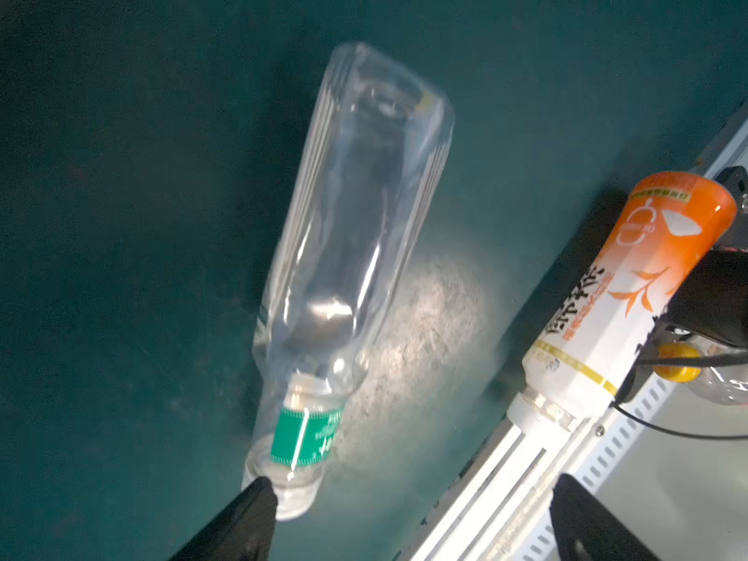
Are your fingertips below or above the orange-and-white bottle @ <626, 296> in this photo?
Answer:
In the photo, the fingertips are below the orange-and-white bottle @ <626, 296>.
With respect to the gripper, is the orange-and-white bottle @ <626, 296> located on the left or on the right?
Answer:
Right, as far as I can tell.
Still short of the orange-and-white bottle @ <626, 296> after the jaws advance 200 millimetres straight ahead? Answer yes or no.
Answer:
No.
